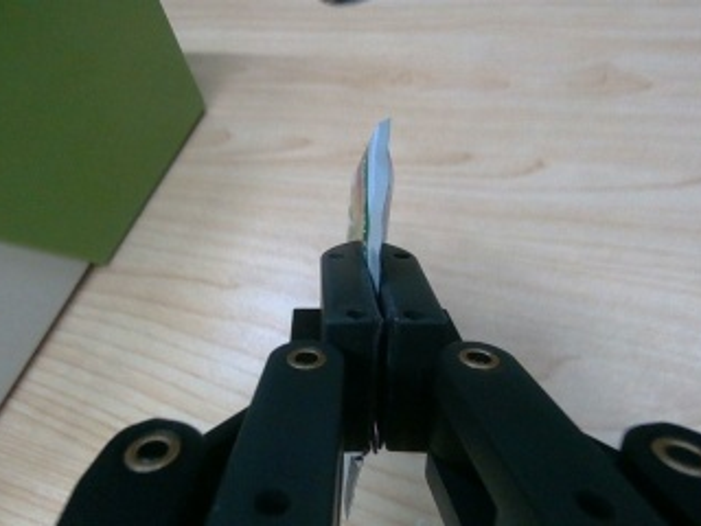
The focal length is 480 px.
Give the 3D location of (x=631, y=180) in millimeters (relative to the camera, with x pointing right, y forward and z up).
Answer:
(122, 216, 36)

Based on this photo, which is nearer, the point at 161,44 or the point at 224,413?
the point at 224,413

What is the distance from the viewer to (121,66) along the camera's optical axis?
0.703ft

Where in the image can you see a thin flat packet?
[375, 191]

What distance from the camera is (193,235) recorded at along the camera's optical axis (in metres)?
0.231

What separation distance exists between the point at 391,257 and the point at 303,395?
52 mm

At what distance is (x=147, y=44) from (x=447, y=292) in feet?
0.614

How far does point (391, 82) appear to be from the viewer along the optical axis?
0.278 meters

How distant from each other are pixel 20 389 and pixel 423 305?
0.639ft

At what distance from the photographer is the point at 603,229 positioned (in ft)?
0.669

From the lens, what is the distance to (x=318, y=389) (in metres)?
0.066

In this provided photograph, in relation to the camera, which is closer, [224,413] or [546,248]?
[224,413]

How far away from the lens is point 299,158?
252 mm

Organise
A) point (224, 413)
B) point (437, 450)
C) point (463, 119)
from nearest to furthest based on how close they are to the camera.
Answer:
point (437, 450)
point (224, 413)
point (463, 119)

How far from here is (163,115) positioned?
24.6 centimetres

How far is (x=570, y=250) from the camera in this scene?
20.0 centimetres

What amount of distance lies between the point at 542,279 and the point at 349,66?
0.178 m

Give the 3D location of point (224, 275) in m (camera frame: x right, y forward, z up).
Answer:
(-0.058, 0.215, -0.006)
